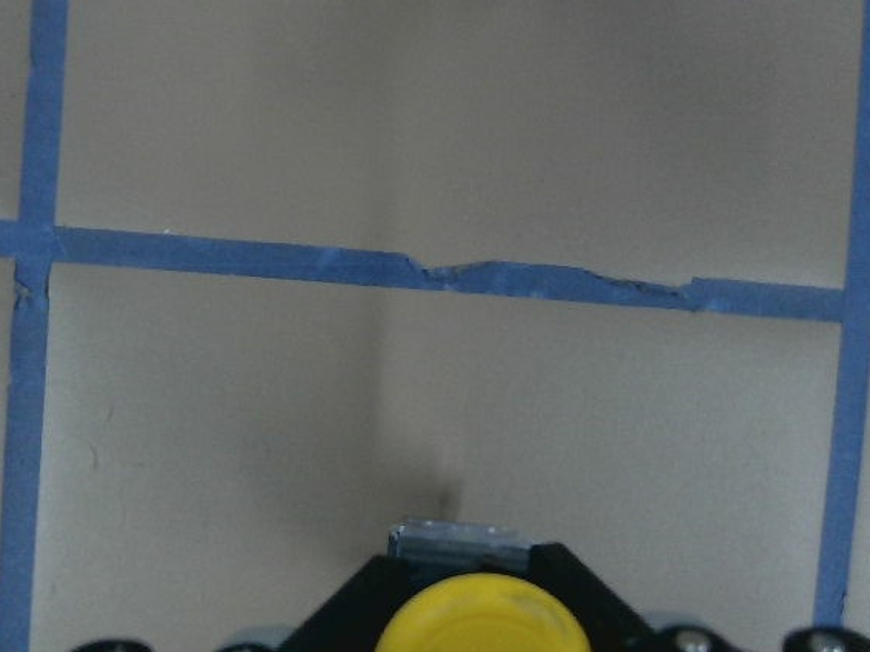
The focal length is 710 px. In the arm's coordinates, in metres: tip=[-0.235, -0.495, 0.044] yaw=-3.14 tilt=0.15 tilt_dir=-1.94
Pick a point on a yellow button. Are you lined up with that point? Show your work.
Yellow button: pixel (484, 634)
Where the gripper would land: (464, 580)
Offset right in the picture ~ -0.002 m
Offset up in the picture ~ 0.004 m
Picture right, in the arm's axes = (cos(yaw), sin(yaw)) = (cos(-3.14), sin(-3.14)) = (-1.000, -0.002)
Picture up, in the arm's axes = (-sin(yaw), cos(yaw)) = (0.002, -1.000)
Move = offset right * picture right + offset up * picture up = -0.002 * (-1.000, -0.002) + 0.004 * (0.002, -1.000) = (0.002, -0.004) m
Goal = tip + move = (-0.235, -0.495) + (0.002, -0.004) = (-0.233, -0.499) m
Distance to move = sqrt(0.002**2 + (-0.004)**2) = 0.004 m
Lined up (within 0.02 m)? 0.004 < 0.02, so yes
